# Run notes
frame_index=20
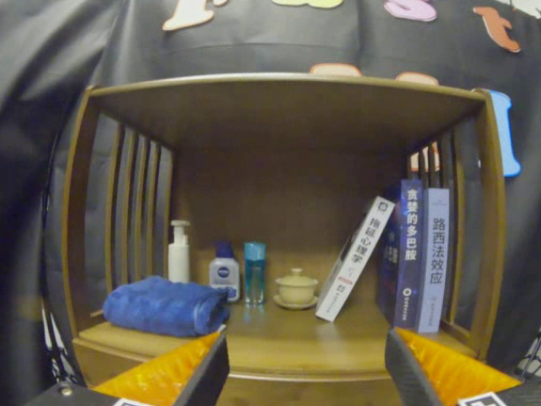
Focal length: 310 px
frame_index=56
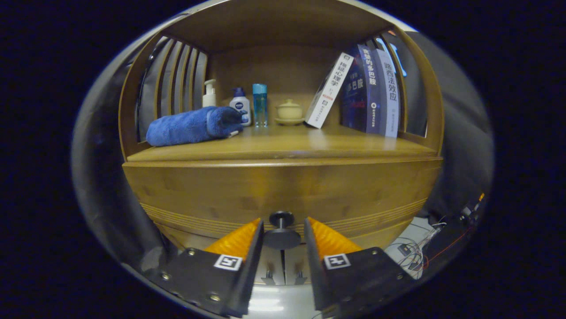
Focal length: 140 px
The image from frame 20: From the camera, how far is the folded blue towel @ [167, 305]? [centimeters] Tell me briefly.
Roughly 38.7cm.
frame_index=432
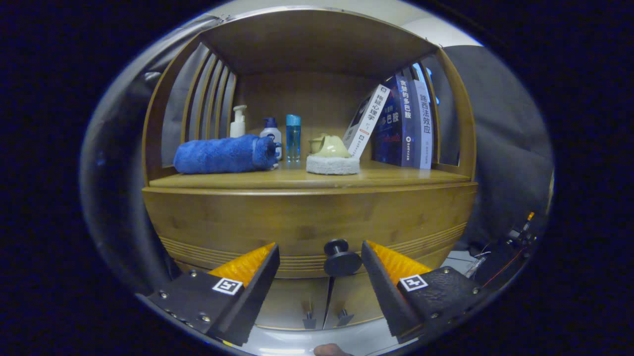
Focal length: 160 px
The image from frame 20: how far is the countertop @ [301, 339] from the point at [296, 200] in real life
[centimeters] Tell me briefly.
Straight line: 35.9cm.
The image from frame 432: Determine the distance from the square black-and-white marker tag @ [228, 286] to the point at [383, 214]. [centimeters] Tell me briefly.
Roughly 17.0cm in a straight line.
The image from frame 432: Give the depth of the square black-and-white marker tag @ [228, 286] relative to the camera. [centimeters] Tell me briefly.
6.0cm.
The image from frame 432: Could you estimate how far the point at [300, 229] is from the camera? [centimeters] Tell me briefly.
16.2cm.
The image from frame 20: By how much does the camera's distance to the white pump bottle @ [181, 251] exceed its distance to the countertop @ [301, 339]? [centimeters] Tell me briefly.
It's 20.2cm farther away.
